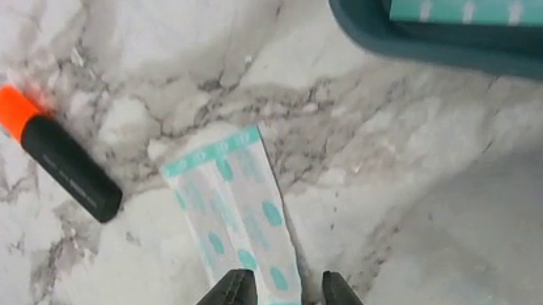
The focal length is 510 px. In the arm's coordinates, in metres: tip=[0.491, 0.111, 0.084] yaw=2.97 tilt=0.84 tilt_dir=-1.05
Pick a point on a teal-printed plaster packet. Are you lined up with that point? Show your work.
Teal-printed plaster packet: pixel (225, 186)
Where the gripper would land if lowered vertically: (386, 230)
Error right in the picture ~ -0.082 m
Error up in the picture ~ 0.009 m
Picture right, in the arm's axes = (cos(yaw), sin(yaw)) = (cos(2.97), sin(2.97)) = (-0.985, 0.171)
Picture up, in the arm's axes = (-sin(yaw), cos(yaw)) = (-0.171, -0.985)
Move = error right * picture right + error up * picture up = -0.082 * (-0.985, 0.171) + 0.009 * (-0.171, -0.985) = (0.079, -0.023) m
Target = tip + move = (0.491, 0.111) + (0.079, -0.023) = (0.570, 0.088) m
Length of the move = sqrt(0.079**2 + (-0.023)**2) = 0.082 m
Lined up (within 0.02 m)? 0.082 >= 0.02, so no
